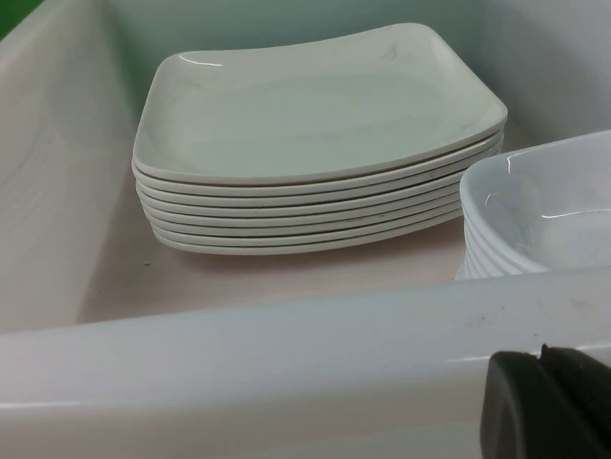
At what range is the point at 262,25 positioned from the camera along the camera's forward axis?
0.57 m

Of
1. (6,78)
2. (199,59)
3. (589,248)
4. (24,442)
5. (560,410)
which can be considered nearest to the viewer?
(560,410)

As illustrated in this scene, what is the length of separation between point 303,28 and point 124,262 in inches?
10.96

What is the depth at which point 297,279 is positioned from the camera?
391mm

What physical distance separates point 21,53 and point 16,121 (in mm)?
50

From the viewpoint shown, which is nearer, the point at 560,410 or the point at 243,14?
the point at 560,410

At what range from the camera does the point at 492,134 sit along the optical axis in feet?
1.20

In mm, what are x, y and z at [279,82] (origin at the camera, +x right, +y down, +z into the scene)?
(-21, -120, 526)

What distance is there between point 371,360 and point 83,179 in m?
0.34

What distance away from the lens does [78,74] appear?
18.09 inches

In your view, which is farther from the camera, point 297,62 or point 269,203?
point 297,62

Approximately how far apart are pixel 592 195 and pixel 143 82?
42.5 cm

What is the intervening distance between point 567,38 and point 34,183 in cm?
35.8

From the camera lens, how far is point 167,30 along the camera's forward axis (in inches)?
22.50

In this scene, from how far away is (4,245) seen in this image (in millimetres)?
319

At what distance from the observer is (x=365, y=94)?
49.3 cm

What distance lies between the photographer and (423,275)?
385 mm

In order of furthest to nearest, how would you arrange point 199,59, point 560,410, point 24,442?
point 199,59 → point 24,442 → point 560,410

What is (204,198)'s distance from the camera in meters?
0.36

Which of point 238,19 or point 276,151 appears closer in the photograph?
point 276,151

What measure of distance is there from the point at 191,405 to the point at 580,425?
0.08 metres

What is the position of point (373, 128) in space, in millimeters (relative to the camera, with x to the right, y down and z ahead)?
(47, -70, 447)

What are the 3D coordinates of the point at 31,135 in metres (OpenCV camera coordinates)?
(-0.157, -0.054, 0.368)
